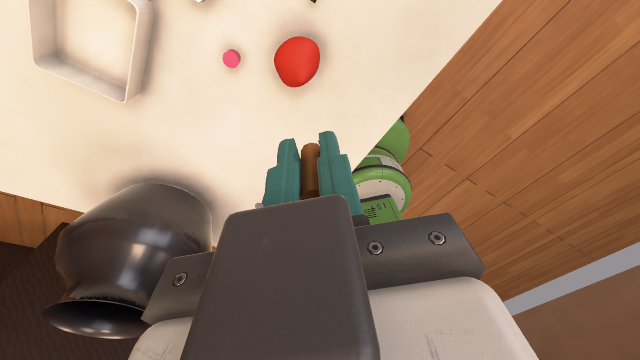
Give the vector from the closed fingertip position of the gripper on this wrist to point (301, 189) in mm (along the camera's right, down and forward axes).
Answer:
(-4, 24, -27)

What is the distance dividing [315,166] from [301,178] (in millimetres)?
11

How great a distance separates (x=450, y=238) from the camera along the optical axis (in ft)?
0.215

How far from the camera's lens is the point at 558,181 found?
71.22 inches

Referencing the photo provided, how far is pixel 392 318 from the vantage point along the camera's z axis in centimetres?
5.3

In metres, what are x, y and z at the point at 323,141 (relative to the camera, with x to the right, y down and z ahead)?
(0.002, -0.023, 0.138)

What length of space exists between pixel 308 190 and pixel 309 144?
0.048 metres

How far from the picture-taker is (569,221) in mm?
2168

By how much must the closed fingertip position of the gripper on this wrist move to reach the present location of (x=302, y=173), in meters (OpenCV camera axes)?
(-0.004, 0.015, -0.018)

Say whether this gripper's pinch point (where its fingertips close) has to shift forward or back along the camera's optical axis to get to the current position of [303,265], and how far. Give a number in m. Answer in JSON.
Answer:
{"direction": "back", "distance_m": 0.113}

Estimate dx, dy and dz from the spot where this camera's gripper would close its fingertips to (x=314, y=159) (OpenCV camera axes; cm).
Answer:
(0.3, 0.6, -1.2)

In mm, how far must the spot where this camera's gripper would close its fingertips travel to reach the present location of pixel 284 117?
347

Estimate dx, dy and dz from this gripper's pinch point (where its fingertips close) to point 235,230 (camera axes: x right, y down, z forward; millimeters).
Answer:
(-13, 30, -104)

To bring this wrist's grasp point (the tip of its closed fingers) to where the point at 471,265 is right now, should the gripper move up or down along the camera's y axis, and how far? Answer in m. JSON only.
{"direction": "down", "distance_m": 0.040}

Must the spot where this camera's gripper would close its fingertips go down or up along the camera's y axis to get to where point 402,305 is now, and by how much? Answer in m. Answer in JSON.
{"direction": "down", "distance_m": 0.048}

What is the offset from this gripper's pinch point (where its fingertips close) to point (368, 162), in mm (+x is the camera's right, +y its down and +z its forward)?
(218, -58, 850)

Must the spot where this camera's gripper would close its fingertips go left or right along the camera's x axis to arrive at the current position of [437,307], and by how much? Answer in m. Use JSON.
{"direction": "right", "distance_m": 0.033}

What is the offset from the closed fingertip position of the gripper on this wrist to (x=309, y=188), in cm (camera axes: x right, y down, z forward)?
(0.1, 2.3, -3.3)

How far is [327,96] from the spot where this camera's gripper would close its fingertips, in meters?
0.336
